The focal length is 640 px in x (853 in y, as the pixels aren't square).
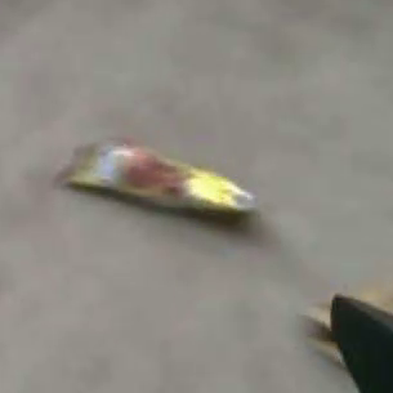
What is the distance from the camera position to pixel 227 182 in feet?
2.13

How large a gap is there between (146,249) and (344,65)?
405 millimetres

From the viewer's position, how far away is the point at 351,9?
1.02 m

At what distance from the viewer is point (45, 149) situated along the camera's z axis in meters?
0.70

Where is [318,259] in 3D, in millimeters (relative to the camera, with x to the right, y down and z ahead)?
(108, 45, 637)

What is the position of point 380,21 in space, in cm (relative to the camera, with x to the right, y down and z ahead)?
(24.5, -18.2, 100.1)

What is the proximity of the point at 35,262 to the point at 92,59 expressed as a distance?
322 millimetres

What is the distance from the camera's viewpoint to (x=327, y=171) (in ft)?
2.41

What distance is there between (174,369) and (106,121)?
30.0 cm

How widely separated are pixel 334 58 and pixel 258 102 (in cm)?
14.7

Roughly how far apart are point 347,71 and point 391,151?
143 mm

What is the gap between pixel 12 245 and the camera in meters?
0.59

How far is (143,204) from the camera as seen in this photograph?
0.66m

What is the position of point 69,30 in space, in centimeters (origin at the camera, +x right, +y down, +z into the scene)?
(-17.9, -17.6, 89.3)

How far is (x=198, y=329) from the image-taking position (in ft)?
1.81

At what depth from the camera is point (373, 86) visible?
0.87m

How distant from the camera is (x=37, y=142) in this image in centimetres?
70.5
